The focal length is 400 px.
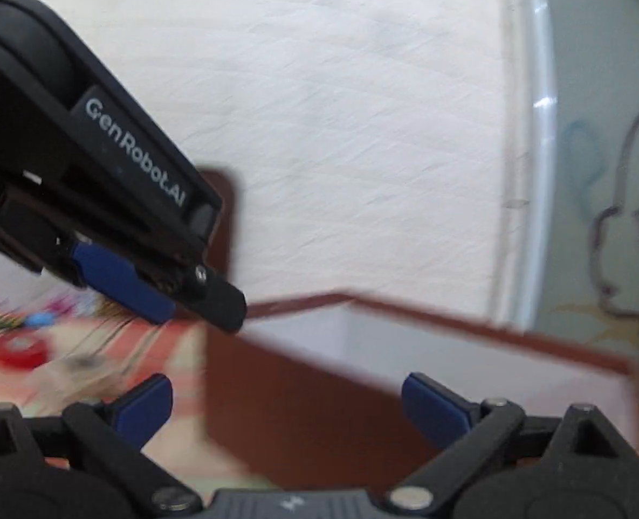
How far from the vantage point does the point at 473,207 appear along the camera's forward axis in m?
0.68

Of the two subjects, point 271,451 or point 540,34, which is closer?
point 271,451

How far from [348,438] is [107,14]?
0.69 meters

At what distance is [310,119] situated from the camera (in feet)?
1.96

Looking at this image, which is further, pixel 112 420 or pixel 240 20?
pixel 240 20

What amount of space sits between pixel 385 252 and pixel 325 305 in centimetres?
29.3

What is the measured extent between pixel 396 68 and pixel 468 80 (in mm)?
147

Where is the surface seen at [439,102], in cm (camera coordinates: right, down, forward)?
(21.0, -27.4, 64.1)

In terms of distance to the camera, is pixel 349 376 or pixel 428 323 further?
pixel 428 323

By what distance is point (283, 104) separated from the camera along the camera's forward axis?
585mm

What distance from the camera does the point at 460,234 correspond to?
2.213 ft

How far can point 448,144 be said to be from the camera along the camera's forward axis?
25.66 inches

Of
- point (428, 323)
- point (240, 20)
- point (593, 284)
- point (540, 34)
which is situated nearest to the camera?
point (428, 323)

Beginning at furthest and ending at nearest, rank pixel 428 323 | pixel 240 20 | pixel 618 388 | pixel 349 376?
pixel 240 20, pixel 428 323, pixel 618 388, pixel 349 376

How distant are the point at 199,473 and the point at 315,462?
83 millimetres

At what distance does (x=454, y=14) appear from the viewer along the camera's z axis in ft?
2.08

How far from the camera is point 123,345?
16.57 inches

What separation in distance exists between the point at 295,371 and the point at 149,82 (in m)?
0.53

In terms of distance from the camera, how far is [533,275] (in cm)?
67.5

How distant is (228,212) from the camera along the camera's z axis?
562mm

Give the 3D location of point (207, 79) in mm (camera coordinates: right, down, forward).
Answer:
(-165, -278, 554)

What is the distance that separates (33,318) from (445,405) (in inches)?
20.35

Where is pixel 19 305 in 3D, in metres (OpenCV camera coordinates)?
(-0.465, 0.064, 0.496)
